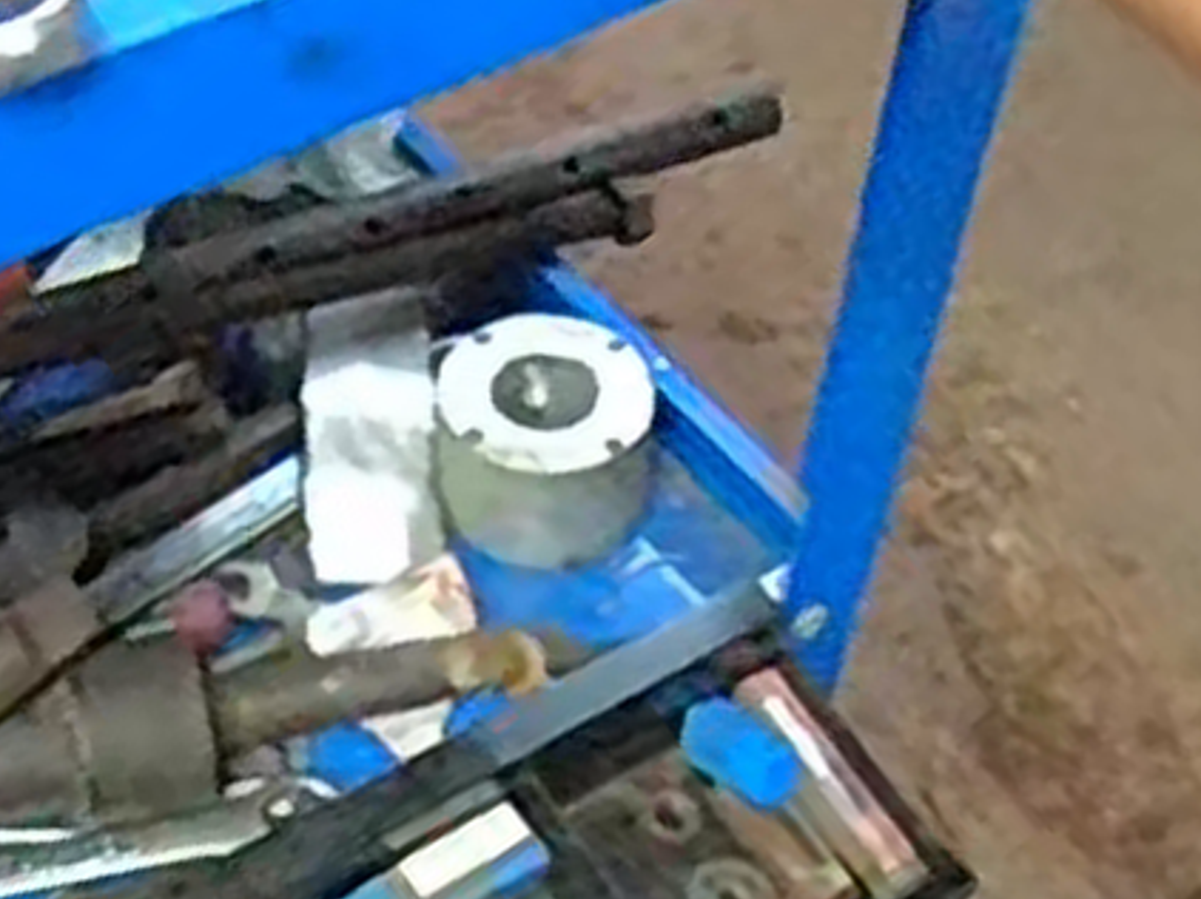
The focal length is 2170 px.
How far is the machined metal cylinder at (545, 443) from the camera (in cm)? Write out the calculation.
Opposite edges: (544, 313), (544, 572)
Real span ~ 9.2 cm
Span in pixels = 572 - 313 = 259 px
Distance = focal length * real span / span in pixels = 2170 * 9.2 / 259 = 77.1 cm
